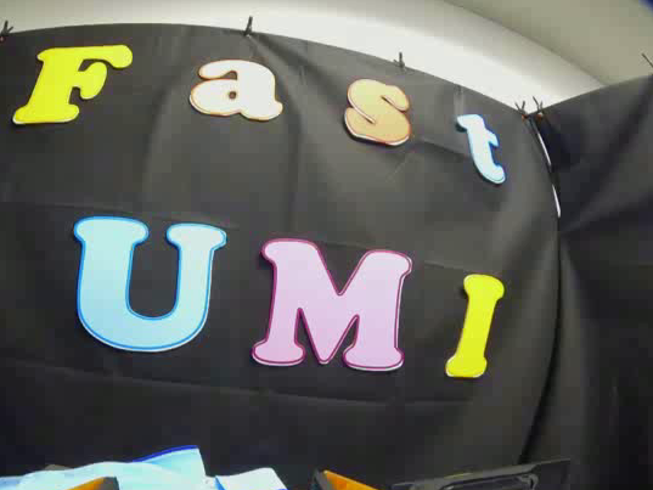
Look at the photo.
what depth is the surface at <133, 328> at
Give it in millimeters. Approximately 741 mm
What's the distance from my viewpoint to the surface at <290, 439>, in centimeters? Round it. Approximately 81 cm
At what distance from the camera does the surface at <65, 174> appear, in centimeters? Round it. Approximately 76 cm
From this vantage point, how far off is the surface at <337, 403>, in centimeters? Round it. Approximately 87 cm
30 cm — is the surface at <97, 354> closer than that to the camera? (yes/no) No
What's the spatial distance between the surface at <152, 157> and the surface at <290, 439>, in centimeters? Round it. Approximately 82 cm
